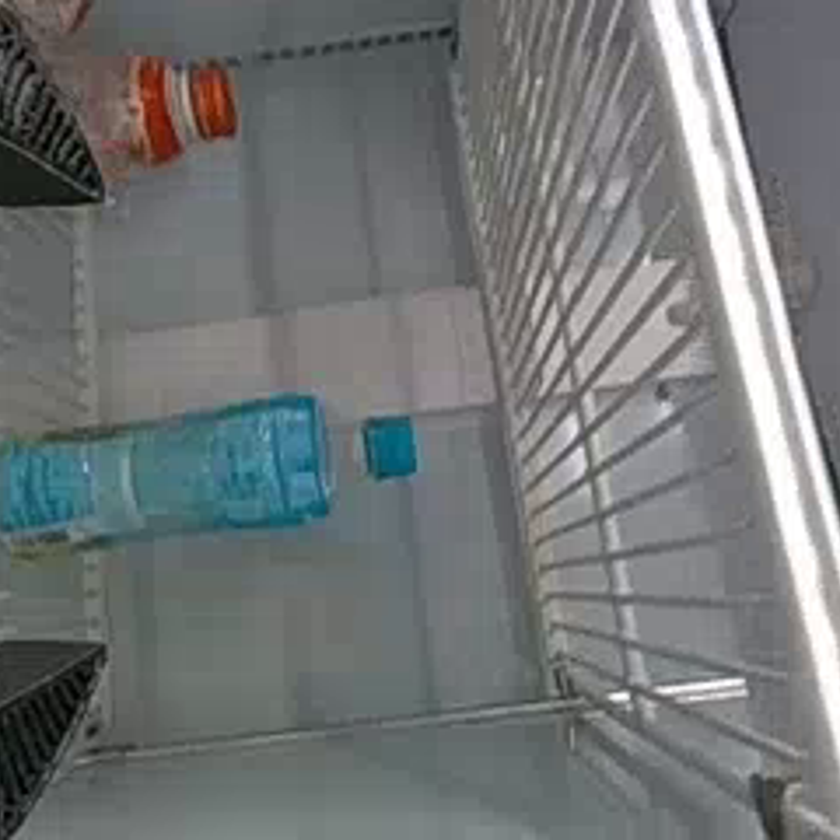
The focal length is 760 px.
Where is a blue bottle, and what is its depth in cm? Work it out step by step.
Location: (169, 474)
Opposite edges: (149, 420), (168, 534)
Apparent size = √((168 − 149)² + (534 − 420)²) = 116 px
True size ≈ 5.6 cm
Depth = focal length × true size / apparent size = 760 × 5.6 / 116 = 36.7 cm
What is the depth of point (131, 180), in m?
0.565
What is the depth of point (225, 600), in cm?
50.4
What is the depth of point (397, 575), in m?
0.504
